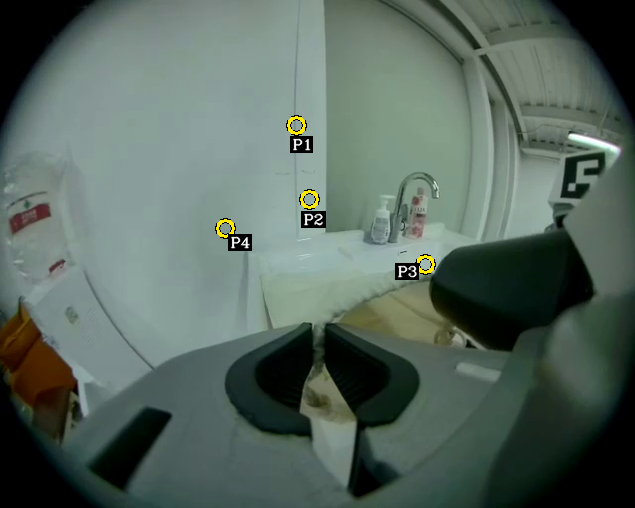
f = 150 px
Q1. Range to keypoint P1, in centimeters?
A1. 34.5 cm

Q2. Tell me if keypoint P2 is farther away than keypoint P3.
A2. nope

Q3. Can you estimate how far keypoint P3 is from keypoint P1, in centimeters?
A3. 70.9 cm

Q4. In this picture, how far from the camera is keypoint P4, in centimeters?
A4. 38.7 cm

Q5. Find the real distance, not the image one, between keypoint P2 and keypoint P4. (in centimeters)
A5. 26.2 cm

